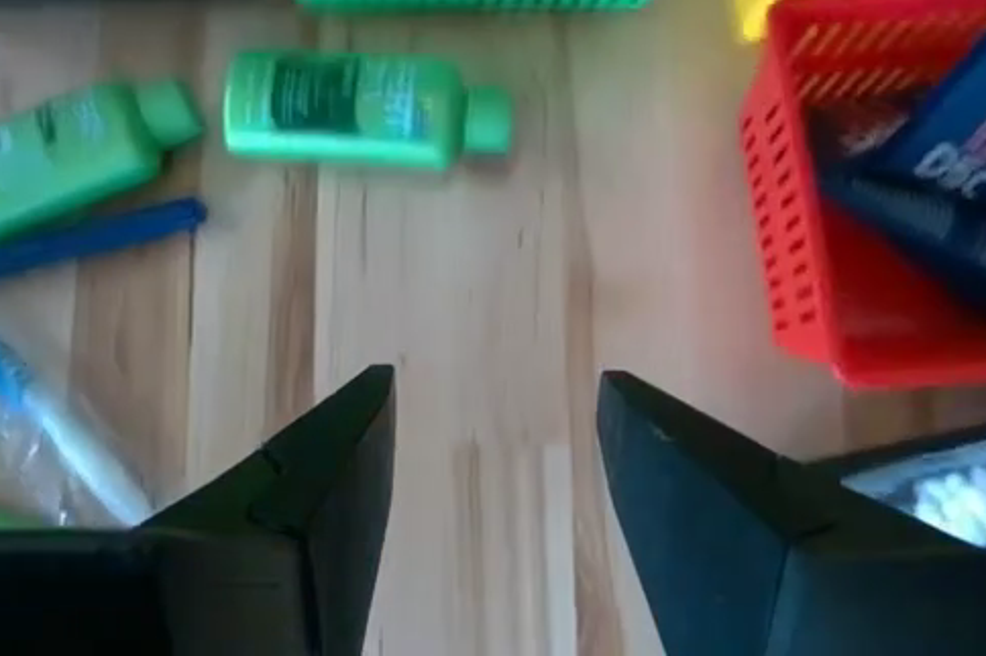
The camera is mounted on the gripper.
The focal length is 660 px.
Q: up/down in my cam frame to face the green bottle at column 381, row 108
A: up
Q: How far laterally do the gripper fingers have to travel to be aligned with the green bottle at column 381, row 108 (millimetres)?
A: 29 to the left
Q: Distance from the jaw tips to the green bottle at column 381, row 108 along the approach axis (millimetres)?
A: 131
